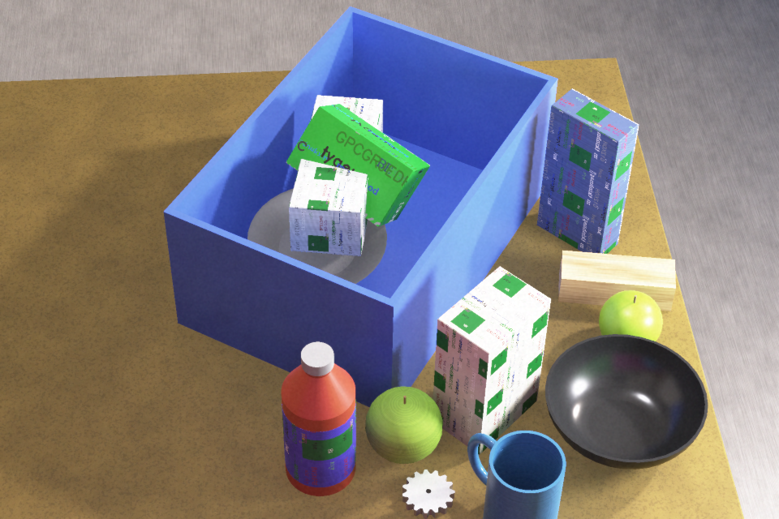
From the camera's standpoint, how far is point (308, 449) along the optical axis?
1463 millimetres

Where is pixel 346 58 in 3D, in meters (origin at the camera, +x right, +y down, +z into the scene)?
(-0.050, -0.233, 1.798)

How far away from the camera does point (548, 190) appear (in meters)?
1.727

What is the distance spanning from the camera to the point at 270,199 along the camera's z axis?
175.0 centimetres

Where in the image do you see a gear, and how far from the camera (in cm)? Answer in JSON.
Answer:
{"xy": [428, 494], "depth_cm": 150.9}

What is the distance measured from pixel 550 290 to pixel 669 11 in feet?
4.907

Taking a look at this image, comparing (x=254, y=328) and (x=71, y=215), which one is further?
(x=71, y=215)

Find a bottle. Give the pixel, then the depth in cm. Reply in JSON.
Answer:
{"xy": [319, 423], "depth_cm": 143.2}

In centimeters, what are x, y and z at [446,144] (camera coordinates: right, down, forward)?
(6.8, -13.6, 183.5)

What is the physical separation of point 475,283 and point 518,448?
27.3cm

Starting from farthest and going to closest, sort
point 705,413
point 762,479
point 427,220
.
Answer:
1. point 762,479
2. point 427,220
3. point 705,413

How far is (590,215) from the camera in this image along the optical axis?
1701 millimetres

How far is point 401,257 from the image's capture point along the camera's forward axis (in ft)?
5.690

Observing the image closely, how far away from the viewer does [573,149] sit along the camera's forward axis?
1659mm

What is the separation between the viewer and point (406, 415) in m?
1.500

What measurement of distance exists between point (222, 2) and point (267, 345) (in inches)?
62.04

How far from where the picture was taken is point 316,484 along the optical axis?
1.503 m

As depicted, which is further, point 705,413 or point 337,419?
point 705,413

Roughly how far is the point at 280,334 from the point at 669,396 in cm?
40.4
